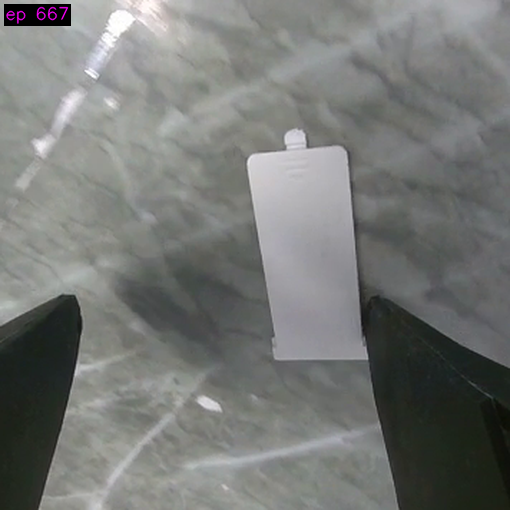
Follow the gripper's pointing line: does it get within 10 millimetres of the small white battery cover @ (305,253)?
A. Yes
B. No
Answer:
B
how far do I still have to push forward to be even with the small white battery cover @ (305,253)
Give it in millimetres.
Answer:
11 millimetres.
